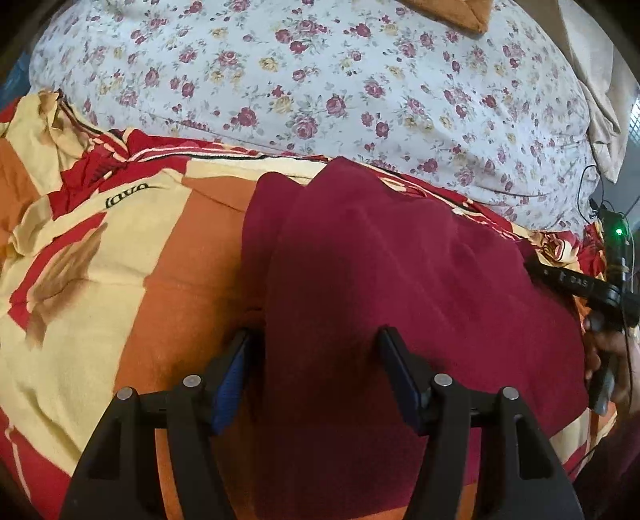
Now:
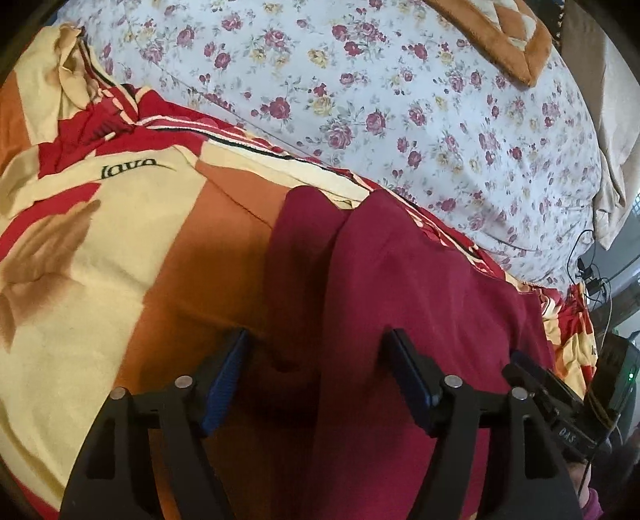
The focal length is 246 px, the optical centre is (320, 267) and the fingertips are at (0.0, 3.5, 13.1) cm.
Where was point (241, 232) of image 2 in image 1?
[224, 223]
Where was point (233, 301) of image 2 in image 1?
[218, 274]
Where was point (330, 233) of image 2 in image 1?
[290, 206]
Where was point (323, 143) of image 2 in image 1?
[293, 137]
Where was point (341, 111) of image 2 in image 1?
[301, 105]
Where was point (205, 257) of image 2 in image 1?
[193, 245]
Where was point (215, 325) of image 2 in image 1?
[205, 294]
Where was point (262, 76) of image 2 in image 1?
[225, 94]
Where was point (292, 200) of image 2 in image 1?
[259, 187]
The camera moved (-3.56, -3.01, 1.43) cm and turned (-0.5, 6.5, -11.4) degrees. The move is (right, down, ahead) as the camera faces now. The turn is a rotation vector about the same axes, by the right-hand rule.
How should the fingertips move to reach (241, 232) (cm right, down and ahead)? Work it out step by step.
Same point in image 1: (224, 223)
Lens distortion: too large to triangulate
Depth by eye ≈ 15.9 cm
Right of the camera ≈ -5.3 cm
Down from the camera ≈ -2.4 cm
From the fingertips = (right, down, depth) - fingertips = (-5.3, -2.4, 15.9) - (0.0, 3.5, 13.1) = (-5.3, -5.9, 2.8) cm
Between the fingers? no
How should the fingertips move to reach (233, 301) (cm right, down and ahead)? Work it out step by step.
Same point in image 1: (218, 274)
Lens distortion: small
Corrected for the turn = (218, 274) rotated by (0.5, -6.5, 11.4) degrees = (185, 248)
Shift in y = 248 - 301 = -53 px
Pixels from centre = 248 - 267 = -19 px
Depth = (focal length * move down - pixels from centre * move ahead) / shift = (246 * (-3.01) - (-19) * 1.43) / (-53) = (-740.46 - (-27.17)) / (-53) = -713.29 / (-53) = 13.5 cm
Right of the camera ≈ -5.0 cm
Down from the camera ≈ 1.9 cm
From the fingertips = (right, down, depth) - fingertips = (-5.0, 1.9, 13.5) - (0.0, 3.5, 13.1) = (-5.0, -1.6, 0.4) cm
Between the fingers? no
